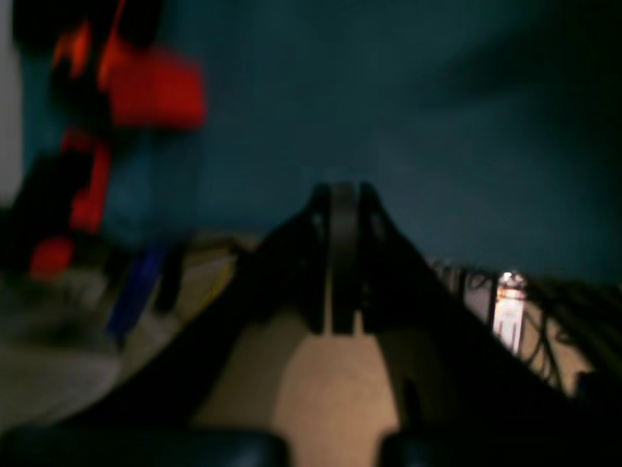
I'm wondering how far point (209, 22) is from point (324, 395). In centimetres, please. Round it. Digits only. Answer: 109
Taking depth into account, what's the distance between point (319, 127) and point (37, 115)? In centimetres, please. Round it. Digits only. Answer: 19
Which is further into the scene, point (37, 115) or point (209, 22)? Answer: point (37, 115)
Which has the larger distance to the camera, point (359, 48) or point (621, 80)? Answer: point (359, 48)
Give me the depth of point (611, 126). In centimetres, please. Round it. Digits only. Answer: 13
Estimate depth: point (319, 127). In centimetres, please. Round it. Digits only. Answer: 18
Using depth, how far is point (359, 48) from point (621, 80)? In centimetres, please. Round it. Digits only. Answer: 11
